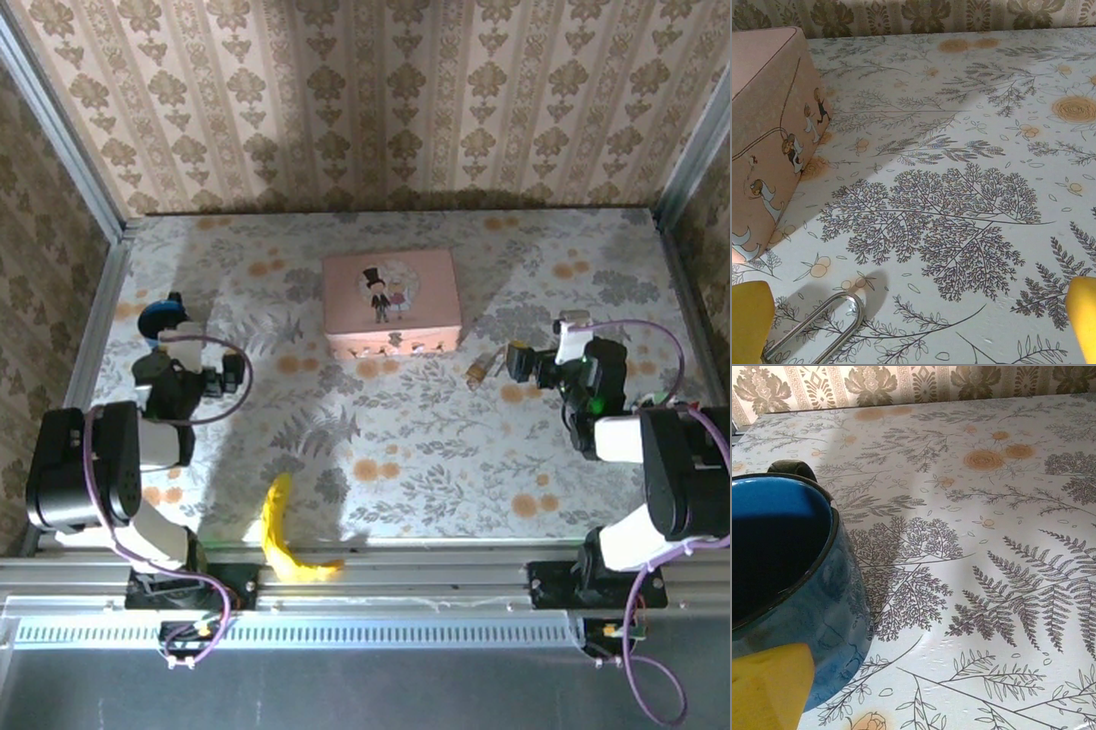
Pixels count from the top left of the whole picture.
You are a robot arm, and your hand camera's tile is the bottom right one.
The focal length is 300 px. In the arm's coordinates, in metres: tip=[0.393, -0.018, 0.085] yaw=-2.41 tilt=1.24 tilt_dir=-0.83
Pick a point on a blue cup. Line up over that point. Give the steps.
Blue cup: at (768, 586)
Going straight down, the gripper lands at: (962, 721)
Offset right in the picture ≈ -0.104 m
Offset up in the picture ≈ 0.055 m
Picture right, in the arm's axes = (cos(yaw), sin(yaw)) = (cos(-2.41), sin(-2.41)) = (-0.744, -0.668)
Picture up, in the arm's axes = (-sin(yaw), cos(yaw)) = (0.668, -0.744)
Move = offset right × picture right + offset up × picture up = -0.104 × (-0.744, -0.668) + 0.055 × (0.668, -0.744) = (0.114, 0.029) m
New position = tip + move = (0.393, -0.018) + (0.114, 0.029) = (0.507, 0.011) m
Distance to move = √(0.114² + 0.029²) = 0.118 m
Already lined up (within 0.02 m)? 0.118 ≥ 0.02, so no
